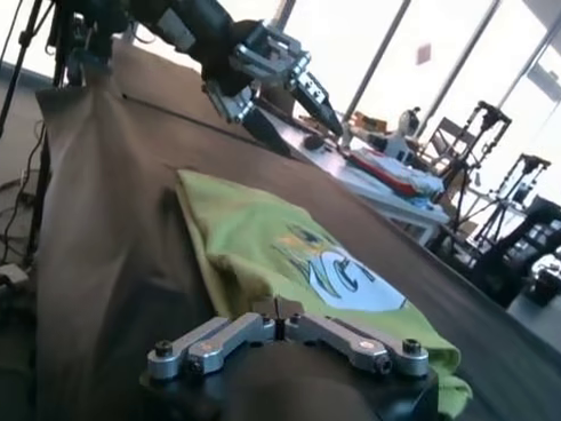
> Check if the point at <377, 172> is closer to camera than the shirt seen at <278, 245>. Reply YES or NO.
NO
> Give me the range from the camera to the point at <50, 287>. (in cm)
21.6 centimetres
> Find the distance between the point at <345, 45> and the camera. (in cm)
418.2 centimetres
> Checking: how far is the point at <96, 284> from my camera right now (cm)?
23.2 centimetres
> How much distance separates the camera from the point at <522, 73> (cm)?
540.9 centimetres
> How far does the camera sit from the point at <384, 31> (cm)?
428.8 centimetres
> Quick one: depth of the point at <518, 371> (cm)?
42.2 centimetres
